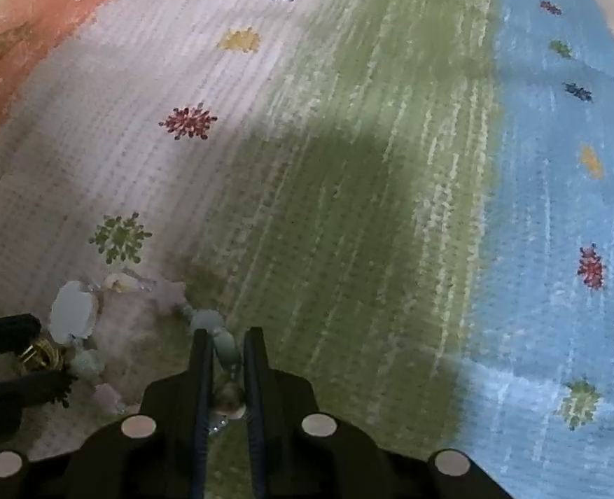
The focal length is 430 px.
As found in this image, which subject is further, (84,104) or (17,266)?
(84,104)

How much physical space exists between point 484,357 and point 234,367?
0.294ft

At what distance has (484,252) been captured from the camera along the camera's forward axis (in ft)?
0.54

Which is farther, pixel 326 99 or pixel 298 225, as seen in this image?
pixel 326 99

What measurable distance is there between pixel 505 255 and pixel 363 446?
0.383 ft

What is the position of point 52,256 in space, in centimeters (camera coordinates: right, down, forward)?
(-9.5, 0.3, 14.1)

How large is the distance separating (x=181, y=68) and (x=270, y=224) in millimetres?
94

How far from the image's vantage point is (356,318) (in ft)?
0.48

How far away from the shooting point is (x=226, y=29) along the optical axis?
203 mm

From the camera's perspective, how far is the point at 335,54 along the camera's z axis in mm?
202

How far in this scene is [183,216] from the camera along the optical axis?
0.15 m

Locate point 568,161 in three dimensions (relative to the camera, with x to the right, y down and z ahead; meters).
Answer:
(0.139, -0.044, 0.191)

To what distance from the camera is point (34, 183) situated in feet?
0.50

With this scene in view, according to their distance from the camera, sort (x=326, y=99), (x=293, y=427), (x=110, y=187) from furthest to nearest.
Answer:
1. (x=326, y=99)
2. (x=110, y=187)
3. (x=293, y=427)

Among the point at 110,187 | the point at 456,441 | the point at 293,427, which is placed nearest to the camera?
the point at 293,427

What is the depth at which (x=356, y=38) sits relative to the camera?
21.0 centimetres

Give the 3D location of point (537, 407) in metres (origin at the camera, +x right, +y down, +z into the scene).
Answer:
(0.089, 0.059, 0.138)

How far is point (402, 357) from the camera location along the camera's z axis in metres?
0.14

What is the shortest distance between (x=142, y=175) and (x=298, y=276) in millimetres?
74

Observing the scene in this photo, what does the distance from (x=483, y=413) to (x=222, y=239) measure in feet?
0.38

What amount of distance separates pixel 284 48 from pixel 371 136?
67 mm

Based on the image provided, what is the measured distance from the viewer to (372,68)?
0.20m

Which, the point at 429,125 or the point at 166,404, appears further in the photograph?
the point at 429,125
